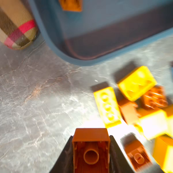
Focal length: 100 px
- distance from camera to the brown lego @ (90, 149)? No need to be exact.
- 81 mm
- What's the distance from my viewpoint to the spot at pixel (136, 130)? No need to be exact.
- 177 mm
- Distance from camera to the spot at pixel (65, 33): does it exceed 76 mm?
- yes
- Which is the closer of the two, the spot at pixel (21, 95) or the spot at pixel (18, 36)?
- the spot at pixel (18, 36)
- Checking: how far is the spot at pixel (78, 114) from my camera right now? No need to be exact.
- 178 mm
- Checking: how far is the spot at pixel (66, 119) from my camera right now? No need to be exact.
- 180 mm
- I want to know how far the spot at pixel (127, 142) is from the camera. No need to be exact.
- 180 mm
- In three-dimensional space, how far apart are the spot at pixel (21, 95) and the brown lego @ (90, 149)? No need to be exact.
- 159 mm
